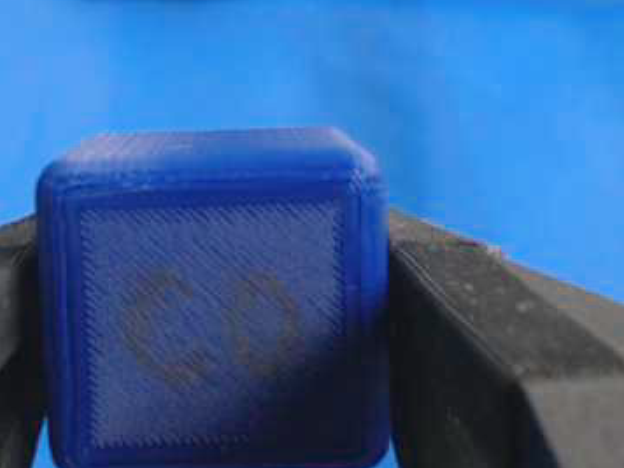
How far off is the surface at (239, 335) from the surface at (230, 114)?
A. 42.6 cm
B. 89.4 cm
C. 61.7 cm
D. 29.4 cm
A
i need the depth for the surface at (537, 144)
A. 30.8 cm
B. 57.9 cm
B
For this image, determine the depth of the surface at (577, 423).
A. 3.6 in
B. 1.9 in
A
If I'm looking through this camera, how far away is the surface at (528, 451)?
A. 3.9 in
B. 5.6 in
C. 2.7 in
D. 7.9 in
A
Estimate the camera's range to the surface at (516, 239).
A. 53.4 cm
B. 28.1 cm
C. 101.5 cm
A
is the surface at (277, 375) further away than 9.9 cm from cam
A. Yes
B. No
A
